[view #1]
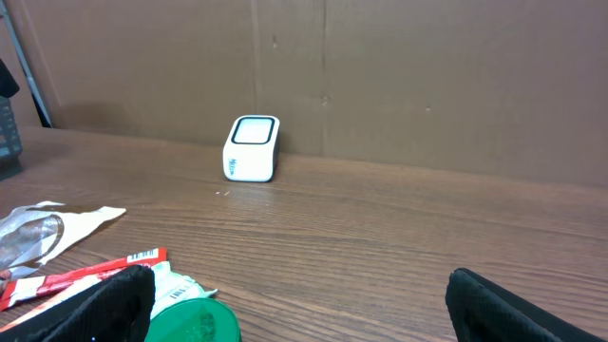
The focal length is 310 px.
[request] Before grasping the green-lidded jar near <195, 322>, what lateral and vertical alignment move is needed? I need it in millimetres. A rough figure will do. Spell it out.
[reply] left: sixty-nine millimetres and down: one hundred one millimetres
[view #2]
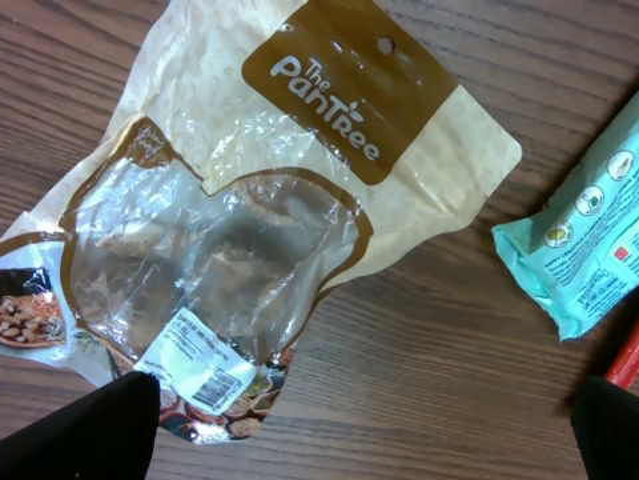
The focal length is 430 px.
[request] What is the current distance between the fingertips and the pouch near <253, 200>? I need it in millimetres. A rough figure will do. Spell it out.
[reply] one hundred fifteen millimetres
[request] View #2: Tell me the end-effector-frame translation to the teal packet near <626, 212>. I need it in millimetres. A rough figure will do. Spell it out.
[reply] right: one hundred sixteen millimetres, up: one millimetre and forward: one hundred ten millimetres
